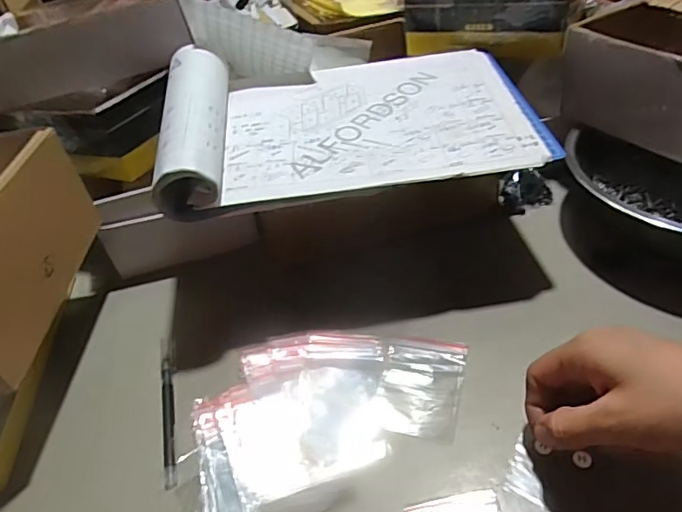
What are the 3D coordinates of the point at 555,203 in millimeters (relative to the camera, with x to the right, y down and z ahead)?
(234, -58, 558)

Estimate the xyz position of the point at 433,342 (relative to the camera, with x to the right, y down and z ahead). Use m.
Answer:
(0.078, 0.072, 0.429)

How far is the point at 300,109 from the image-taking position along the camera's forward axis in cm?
49.8

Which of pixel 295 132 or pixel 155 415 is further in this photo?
pixel 295 132

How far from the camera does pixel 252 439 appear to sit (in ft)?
1.200

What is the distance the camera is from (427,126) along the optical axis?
459 millimetres

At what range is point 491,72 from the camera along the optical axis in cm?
52.1

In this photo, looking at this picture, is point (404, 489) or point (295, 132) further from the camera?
point (295, 132)

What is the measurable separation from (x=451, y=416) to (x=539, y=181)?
0.303 m

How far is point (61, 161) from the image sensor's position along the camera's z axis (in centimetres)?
43.4

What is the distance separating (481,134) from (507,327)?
0.167m

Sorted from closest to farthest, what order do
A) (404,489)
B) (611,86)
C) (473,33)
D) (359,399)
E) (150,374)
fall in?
1. (404,489)
2. (359,399)
3. (150,374)
4. (611,86)
5. (473,33)

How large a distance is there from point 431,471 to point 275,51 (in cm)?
43.5

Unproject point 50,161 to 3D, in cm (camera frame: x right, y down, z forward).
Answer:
(-23.7, -7.7, 41.8)

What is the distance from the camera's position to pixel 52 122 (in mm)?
512

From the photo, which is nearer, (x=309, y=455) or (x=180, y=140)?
(x=309, y=455)

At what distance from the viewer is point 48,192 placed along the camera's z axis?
15.97 inches

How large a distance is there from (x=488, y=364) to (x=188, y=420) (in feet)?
0.787

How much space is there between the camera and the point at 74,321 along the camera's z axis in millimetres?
510

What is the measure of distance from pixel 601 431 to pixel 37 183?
1.376 ft

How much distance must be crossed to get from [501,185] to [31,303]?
0.462 meters

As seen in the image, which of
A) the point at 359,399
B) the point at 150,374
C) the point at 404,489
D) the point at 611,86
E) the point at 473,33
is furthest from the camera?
the point at 473,33

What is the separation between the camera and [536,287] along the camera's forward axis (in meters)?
0.490
